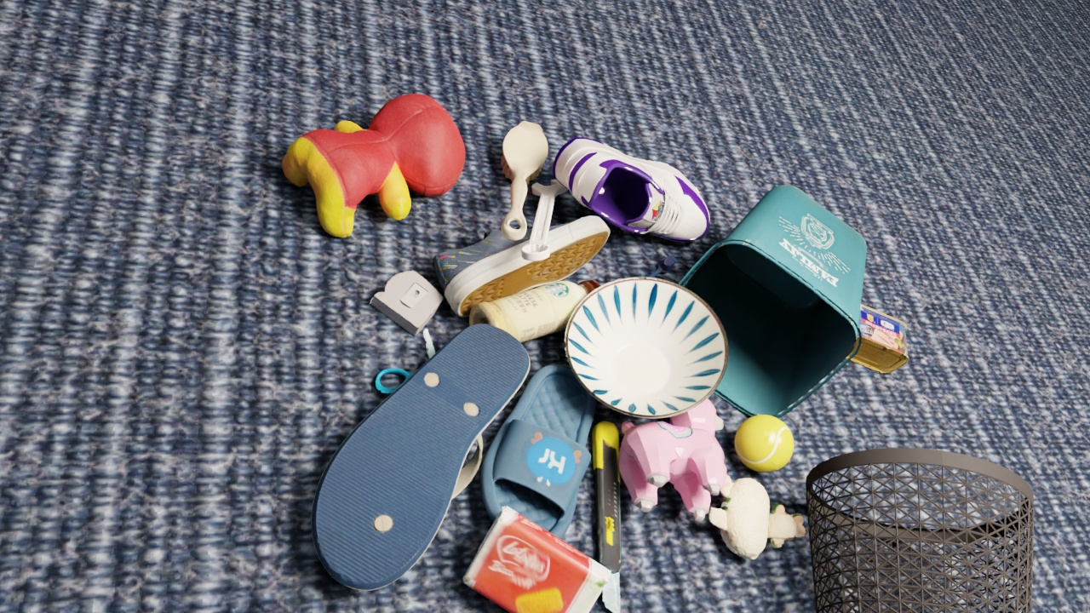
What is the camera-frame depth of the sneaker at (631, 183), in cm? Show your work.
Edges: (552, 167), (710, 217)
Real size across the line of sight ≈ 20.7 cm
Apparent size = sqrt((710 - 552)^2 + (217 - 167)^2) = 166 px
Focal length ≈ 780 px
Depth = focal length * real size / apparent size = 780 * 20.7 / 166 = 97.3 cm
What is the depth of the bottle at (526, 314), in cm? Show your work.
Edges: (469, 323), (598, 285)
Real size across the line of sight ≈ 15.3 cm
Apparent size = sqrt((598 - 469)^2 + (323 - 285)^2) = 134 px
Depth = focal length * real size / apparent size = 780 * 15.3 / 134 = 89.1 cm
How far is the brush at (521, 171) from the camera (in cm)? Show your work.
Edges: (523, 121), (521, 239)
Real size across the line of sight ≈ 14.1 cm
Apparent size = sqrt((523 - 521)^2 + (239 - 121)^2) = 118 px
Depth = focal length * real size / apparent size = 780 * 14.1 / 118 = 93.2 cm
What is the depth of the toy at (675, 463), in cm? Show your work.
Edges: (702, 401), (702, 520)
Real size across the line of sight ≈ 12.9 cm
Apparent size = 520 - 401 = 119 px
Depth = focal length * real size / apparent size = 780 * 12.9 / 119 = 84.6 cm
